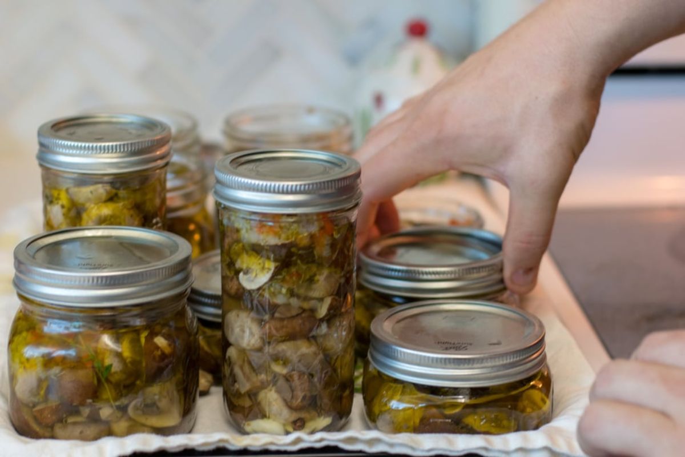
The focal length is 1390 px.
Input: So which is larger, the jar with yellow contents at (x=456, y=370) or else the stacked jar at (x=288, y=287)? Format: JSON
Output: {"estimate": "stacked jar"}
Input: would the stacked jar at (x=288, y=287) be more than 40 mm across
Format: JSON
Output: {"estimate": true}
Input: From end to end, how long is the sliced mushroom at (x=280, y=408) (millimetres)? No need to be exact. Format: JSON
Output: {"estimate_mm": 28}
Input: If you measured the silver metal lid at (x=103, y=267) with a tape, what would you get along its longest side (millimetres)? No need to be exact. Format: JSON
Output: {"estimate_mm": 86}
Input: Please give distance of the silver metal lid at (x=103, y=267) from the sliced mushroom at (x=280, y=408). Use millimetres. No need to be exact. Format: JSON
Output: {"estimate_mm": 111}
